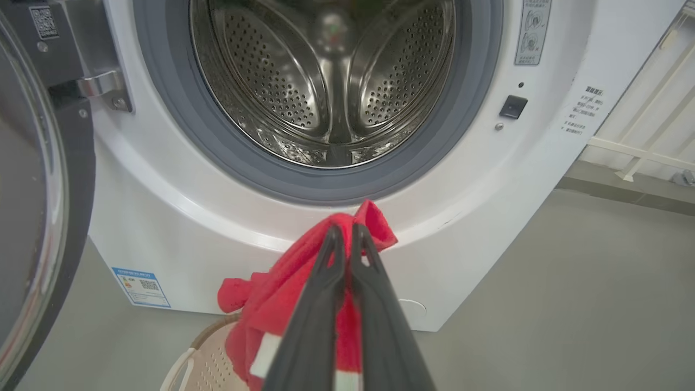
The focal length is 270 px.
distance camera pixel [182, 62]
Round it. Answer in a sentence.
The camera's distance to pixel [182, 62] comes out to 0.26 metres.
Measure pixel [335, 132] to pixel [215, 113], straight line. Round it. Answer in a sentence.
As the crow flies, pixel [335, 132] to pixel [215, 113] is 0.35 metres.
From this vantage point, how far off is pixel [335, 132]? Round it. Answer in a sentence.
The depth of pixel [335, 132] is 0.63 metres.
does pixel [215, 113] sit further than 0.2 metres away from the lens
Answer yes or no.
yes
